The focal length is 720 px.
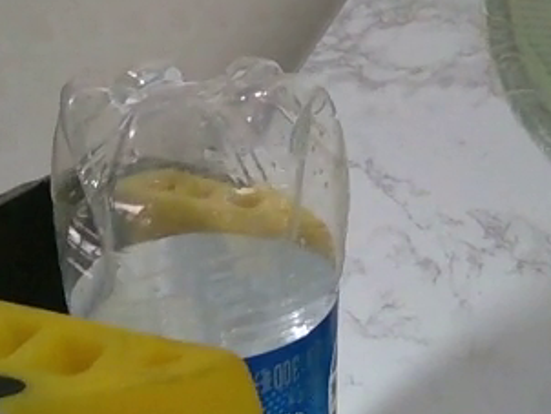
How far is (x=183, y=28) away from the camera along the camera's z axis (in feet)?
2.439

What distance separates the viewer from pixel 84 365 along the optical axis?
0.121 m

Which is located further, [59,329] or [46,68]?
[46,68]

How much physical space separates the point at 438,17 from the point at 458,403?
1.202 ft

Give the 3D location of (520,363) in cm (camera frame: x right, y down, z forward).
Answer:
(15.8, 10.0, 46.6)

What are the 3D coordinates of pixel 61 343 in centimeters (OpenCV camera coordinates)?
(-3.6, 2.3, 12.2)

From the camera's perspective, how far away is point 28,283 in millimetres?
184

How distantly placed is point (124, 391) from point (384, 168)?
1.728ft

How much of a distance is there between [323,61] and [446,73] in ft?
0.521

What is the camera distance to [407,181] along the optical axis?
59.7 centimetres

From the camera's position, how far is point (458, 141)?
1.921 feet

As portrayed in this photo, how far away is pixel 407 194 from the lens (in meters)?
0.591

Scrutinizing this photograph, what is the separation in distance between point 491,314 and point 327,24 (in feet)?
1.486

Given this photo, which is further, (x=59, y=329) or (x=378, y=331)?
(x=378, y=331)

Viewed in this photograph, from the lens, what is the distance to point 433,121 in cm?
61.2

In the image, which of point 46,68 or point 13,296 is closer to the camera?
point 13,296

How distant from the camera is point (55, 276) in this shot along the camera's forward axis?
0.192 metres
